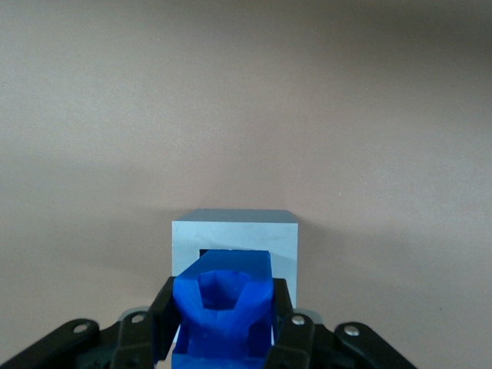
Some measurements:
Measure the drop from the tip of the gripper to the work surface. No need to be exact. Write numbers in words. Thirteen centimetres.
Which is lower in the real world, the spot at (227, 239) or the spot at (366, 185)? The spot at (366, 185).
